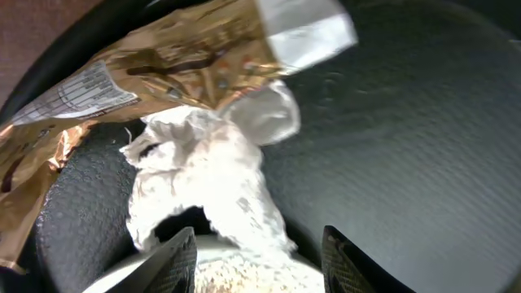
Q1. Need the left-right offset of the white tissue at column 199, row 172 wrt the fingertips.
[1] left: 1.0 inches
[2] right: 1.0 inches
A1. 1

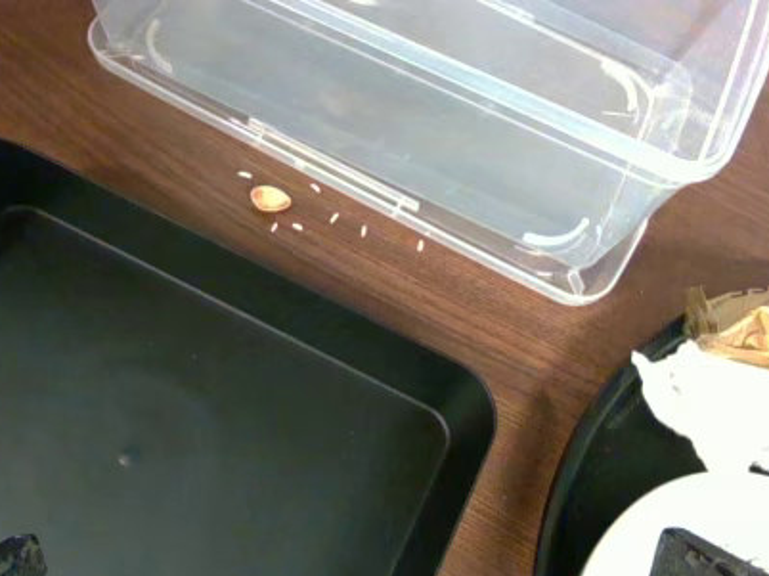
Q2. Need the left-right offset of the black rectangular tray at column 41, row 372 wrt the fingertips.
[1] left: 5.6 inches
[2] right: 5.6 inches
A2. 1

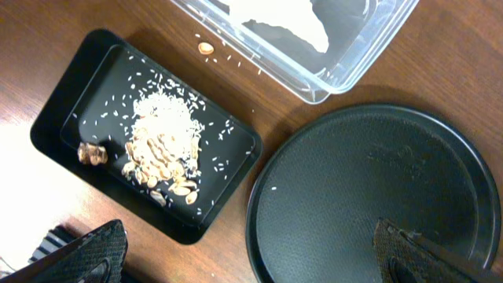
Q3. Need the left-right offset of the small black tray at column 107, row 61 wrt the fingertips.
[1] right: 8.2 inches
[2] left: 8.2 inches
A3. 2

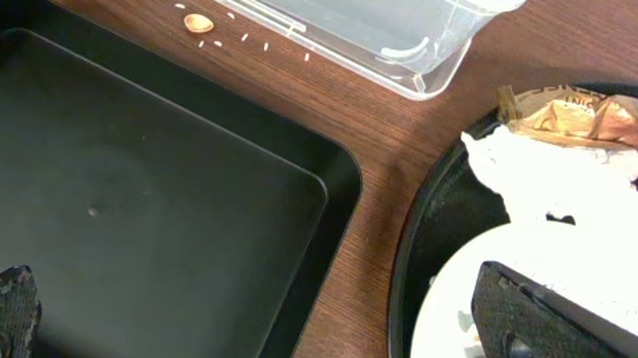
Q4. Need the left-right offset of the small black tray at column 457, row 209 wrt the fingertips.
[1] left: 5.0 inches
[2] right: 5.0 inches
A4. 2

